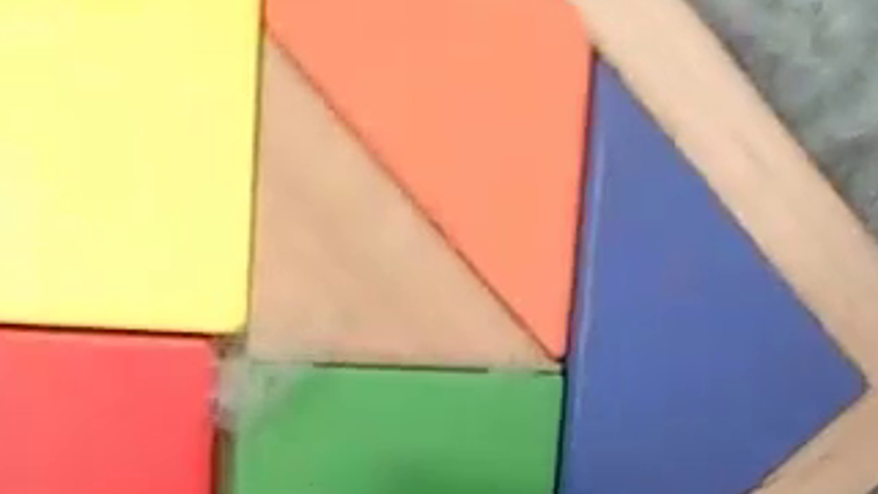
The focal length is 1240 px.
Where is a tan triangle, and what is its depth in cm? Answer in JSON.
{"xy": [360, 281], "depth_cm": 14.5}
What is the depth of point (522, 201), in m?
0.145
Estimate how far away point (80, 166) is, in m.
0.142
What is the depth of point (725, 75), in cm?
14.5
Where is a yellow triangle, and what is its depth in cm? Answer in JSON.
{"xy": [17, 144], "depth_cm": 14.1}
